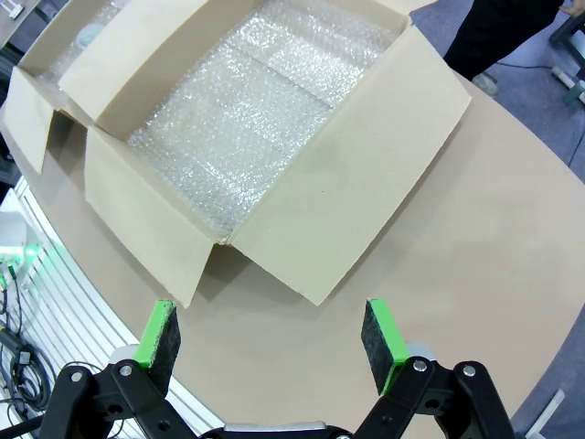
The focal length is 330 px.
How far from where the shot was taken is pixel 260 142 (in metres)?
0.427

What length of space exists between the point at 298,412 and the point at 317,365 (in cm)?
7.2

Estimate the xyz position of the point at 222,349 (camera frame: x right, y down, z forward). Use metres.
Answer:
(-0.092, 0.162, 0.405)

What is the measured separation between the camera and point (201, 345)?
41.0cm

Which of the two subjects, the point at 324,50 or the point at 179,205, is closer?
the point at 179,205

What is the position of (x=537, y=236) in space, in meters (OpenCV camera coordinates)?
(0.335, 0.015, 0.367)

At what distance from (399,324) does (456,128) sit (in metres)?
0.273

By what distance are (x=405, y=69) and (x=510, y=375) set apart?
0.417m

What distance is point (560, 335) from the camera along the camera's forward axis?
33.9 centimetres

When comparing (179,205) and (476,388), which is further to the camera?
(179,205)

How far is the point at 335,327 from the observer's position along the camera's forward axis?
0.390 metres

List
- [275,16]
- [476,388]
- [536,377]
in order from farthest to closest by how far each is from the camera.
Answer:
[275,16] > [536,377] > [476,388]

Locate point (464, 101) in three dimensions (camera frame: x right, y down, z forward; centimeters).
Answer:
(23.5, -17.0, 39.0)

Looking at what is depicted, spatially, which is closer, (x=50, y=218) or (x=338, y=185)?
(x=338, y=185)

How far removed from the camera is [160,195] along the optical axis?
0.332 meters

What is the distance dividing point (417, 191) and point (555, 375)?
1.375 meters

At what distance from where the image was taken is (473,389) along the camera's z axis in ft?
0.268

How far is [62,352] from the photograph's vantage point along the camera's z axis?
594 millimetres

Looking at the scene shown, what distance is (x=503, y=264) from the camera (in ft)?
1.214

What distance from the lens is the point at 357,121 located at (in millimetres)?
339

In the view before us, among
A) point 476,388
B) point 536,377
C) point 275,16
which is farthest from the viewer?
point 275,16

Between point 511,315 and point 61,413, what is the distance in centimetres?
46.1

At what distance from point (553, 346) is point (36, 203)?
3.539 ft
